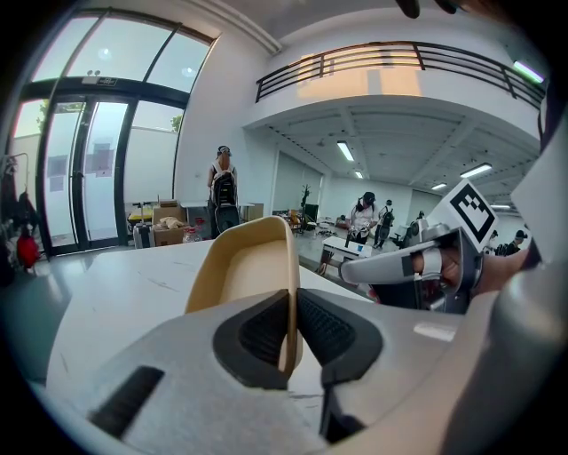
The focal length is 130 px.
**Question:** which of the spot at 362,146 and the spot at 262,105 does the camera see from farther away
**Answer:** the spot at 362,146

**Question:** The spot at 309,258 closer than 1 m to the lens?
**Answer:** no

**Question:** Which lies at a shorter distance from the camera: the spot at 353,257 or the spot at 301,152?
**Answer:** the spot at 353,257

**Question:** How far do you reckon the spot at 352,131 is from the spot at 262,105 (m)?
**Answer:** ~1.90 m

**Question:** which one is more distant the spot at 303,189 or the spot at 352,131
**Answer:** the spot at 303,189

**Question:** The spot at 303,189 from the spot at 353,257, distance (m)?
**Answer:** ~3.83 m

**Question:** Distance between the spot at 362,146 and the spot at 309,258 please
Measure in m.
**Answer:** ~3.23 m

